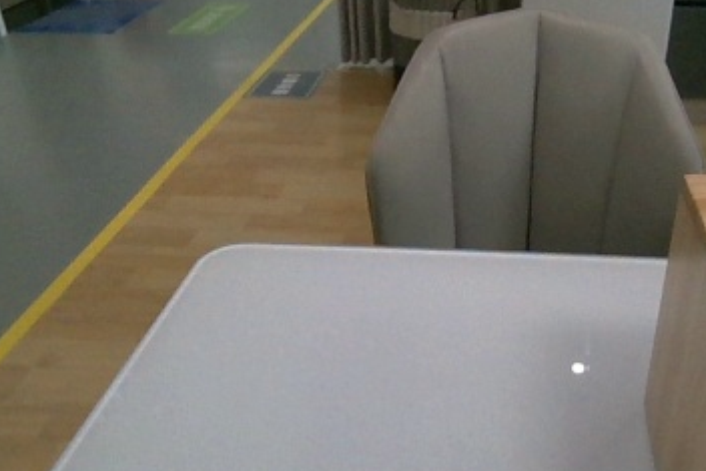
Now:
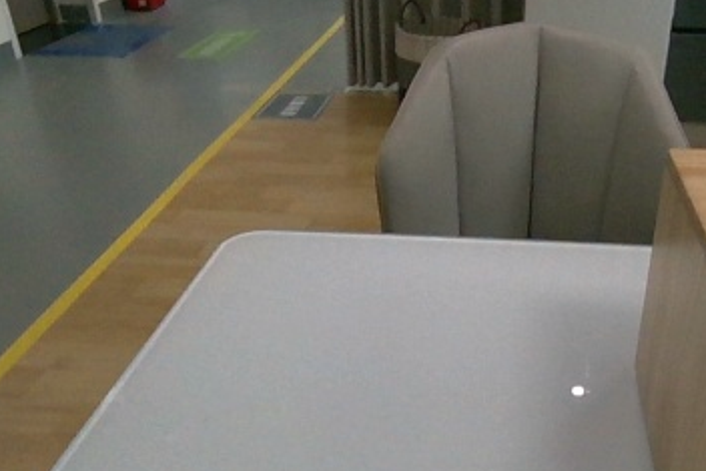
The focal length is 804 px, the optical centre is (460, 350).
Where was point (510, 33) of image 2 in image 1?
[507, 21]
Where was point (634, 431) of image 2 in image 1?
out of view
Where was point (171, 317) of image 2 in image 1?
[144, 346]
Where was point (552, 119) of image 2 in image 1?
[553, 117]
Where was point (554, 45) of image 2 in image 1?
[554, 34]
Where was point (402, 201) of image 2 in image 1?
[394, 204]
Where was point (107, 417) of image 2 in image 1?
[71, 468]
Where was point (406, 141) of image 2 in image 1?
[396, 144]
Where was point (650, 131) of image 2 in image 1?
[658, 131]
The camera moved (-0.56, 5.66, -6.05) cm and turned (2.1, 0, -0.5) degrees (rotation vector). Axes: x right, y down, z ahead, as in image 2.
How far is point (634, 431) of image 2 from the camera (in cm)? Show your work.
Match in image 1: out of view, so can't triangulate
Depth by eye ≈ 67.9 cm
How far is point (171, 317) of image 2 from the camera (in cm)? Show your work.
Match in image 1: (144, 346)
Lens distortion: small
Without the rotation = (144, 346) rotated by (-2.1, 0, 0.5) degrees = (144, 373)
Disparity in y = 373 - 317 = 56 px
Pixels from centre = 373 - 350 = 23 px
Depth = (focal length · move down - pixels from centre · move ahead) / disparity = (804 · 5.66 - 23 · (-6.05)) / 56 = (4550.64 - (-139.15)) / 56 = 4689.79 / 56 = 83.7 cm
